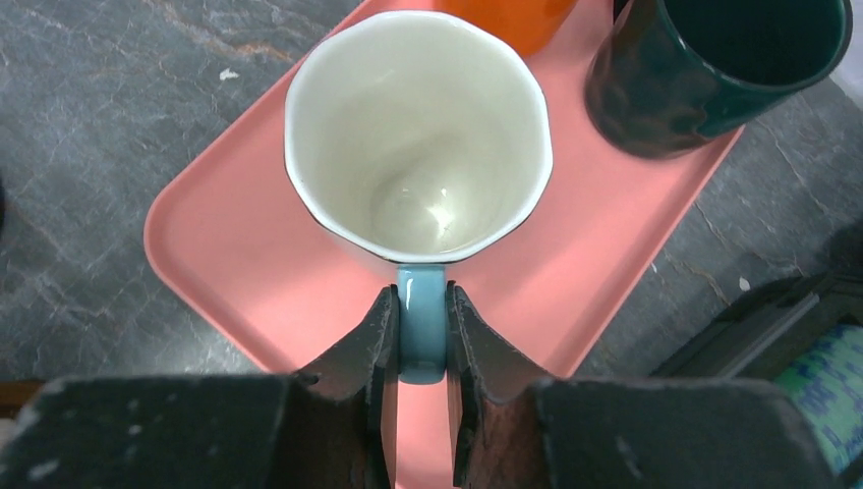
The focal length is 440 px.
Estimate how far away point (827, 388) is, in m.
0.179
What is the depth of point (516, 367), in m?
0.081
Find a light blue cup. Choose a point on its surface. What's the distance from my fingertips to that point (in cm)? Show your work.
Where the fingertips would meet: at (424, 295), depth ≈ 15.0 cm
Light blue cup: at (417, 138), depth ≈ 18.4 cm
Ahead = object depth − fingertip depth = 18.4 − 15.0 = 3.4 cm
Right of the fingertips ≈ -0.3 cm
Down from the fingertips ≈ -6.2 cm
Straight-line distance = √(ahead² + right² + down²) = √(3.4² + (-0.3)² + (-6.2)²) = 7.1 cm
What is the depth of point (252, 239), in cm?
23.4
